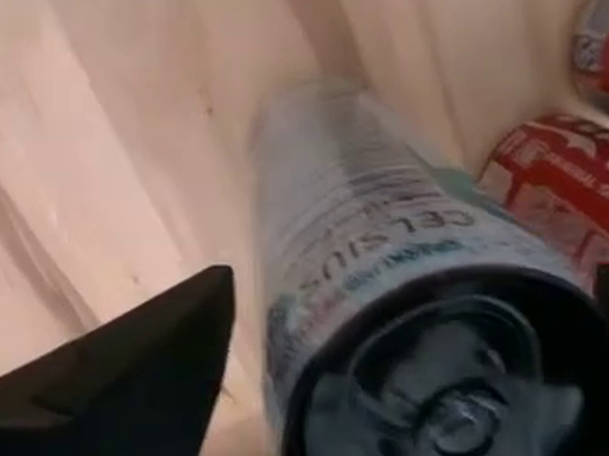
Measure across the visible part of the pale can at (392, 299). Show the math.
Actual size ≈ 5.2 cm
Endpoints: (266, 303), (589, 293)
Size in the image = √((589 - 266)² + (303 - 293)²) = 323 px
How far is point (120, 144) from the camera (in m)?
0.217
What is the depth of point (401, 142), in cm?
14.8
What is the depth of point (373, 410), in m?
0.088
